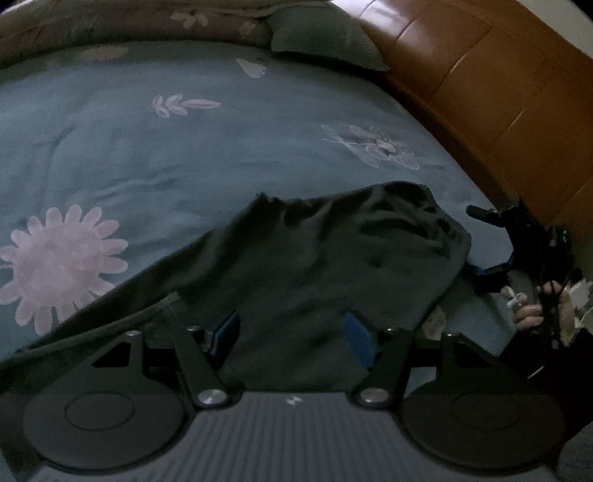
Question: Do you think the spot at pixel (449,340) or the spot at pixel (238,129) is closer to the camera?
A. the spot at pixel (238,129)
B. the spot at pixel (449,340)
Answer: B.

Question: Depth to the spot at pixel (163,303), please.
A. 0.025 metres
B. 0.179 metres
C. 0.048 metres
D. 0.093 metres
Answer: B.

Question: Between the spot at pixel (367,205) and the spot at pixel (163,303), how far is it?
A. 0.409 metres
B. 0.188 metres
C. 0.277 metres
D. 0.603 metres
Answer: C.

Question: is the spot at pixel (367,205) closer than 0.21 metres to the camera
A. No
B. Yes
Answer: A.

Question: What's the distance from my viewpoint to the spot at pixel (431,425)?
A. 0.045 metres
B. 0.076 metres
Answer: A.

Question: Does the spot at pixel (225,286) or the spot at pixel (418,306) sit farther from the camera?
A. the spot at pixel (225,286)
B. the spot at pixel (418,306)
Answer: B.

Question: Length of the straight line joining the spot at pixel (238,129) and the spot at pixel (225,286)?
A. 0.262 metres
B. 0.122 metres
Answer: A.

